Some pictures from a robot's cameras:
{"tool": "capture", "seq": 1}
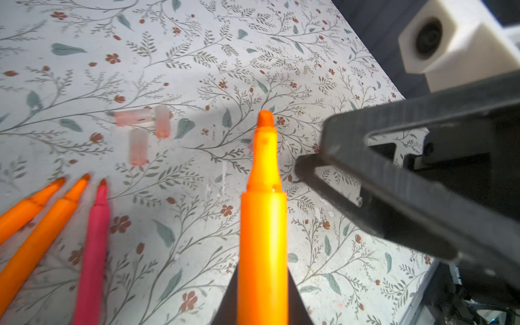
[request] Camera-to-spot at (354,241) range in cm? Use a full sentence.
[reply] The distance from the camera to the spot at (354,241) is 27 centimetres.
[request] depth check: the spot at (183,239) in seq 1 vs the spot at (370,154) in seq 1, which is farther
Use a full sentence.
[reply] Given the spot at (183,239) in seq 1 and the spot at (370,154) in seq 1, the farther one from the lens is the spot at (183,239) in seq 1.
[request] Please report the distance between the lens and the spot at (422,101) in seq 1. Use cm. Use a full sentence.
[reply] The camera's distance to the spot at (422,101) in seq 1 comes out to 6 centimetres.
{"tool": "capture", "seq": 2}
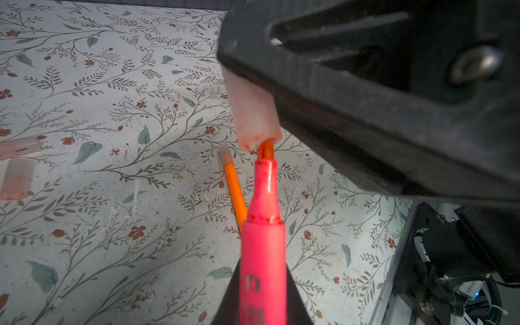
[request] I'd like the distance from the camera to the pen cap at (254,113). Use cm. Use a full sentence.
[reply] From where the picture was taken, the pen cap at (254,113) is about 6 centimetres away.
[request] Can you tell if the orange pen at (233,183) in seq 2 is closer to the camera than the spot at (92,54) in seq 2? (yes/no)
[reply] Yes.
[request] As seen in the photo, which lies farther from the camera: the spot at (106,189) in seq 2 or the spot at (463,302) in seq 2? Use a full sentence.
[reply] As for the spot at (106,189) in seq 2 and the spot at (463,302) in seq 2, the farther away is the spot at (463,302) in seq 2.
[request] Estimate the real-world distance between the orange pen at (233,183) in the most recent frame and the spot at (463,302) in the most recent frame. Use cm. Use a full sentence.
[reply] A straight line from the orange pen at (233,183) in the most recent frame to the spot at (463,302) in the most recent frame would be 36 centimetres long.
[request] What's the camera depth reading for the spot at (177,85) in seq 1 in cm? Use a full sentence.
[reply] The camera sees the spot at (177,85) in seq 1 at a depth of 26 centimetres.
